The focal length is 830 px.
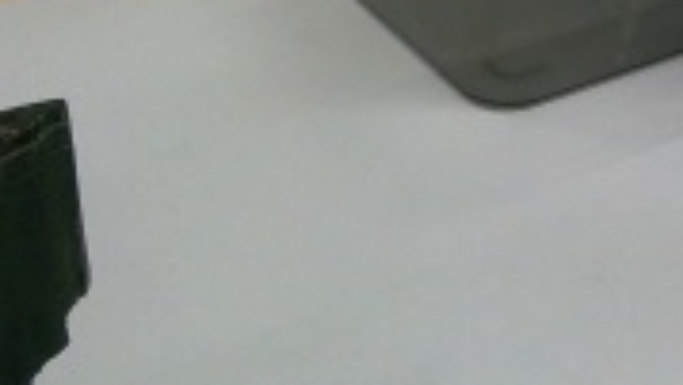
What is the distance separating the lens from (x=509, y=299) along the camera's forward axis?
236mm

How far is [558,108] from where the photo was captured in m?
0.305

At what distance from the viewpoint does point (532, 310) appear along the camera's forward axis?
232 millimetres

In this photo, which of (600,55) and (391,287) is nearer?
(391,287)

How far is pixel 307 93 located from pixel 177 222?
81 millimetres

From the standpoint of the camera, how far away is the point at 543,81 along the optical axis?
0.303 meters

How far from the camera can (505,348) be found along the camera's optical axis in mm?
222

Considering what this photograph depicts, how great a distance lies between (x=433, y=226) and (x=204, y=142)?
0.309ft

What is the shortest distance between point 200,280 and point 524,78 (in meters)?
0.136

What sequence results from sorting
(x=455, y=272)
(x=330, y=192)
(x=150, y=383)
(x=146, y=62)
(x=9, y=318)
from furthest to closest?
1. (x=146, y=62)
2. (x=330, y=192)
3. (x=455, y=272)
4. (x=150, y=383)
5. (x=9, y=318)

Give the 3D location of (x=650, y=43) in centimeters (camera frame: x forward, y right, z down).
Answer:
(31.4, 12.2, -5.8)

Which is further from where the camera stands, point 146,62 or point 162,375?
point 146,62

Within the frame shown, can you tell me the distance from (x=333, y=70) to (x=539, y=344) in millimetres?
157

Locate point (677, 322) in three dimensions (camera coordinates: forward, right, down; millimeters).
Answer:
(223, 92, 35)

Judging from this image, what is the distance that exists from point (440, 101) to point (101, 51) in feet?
0.500

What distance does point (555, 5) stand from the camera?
0.283 metres

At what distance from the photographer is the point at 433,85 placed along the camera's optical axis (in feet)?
1.061

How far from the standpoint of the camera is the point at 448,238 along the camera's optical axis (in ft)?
0.844

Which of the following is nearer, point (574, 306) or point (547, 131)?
point (574, 306)

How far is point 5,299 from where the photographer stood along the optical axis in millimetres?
76

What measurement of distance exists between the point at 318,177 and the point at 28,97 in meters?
0.133

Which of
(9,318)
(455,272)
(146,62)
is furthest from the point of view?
(146,62)

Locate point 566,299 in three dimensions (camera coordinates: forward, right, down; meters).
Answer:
(0.234, 0.064, 0.030)
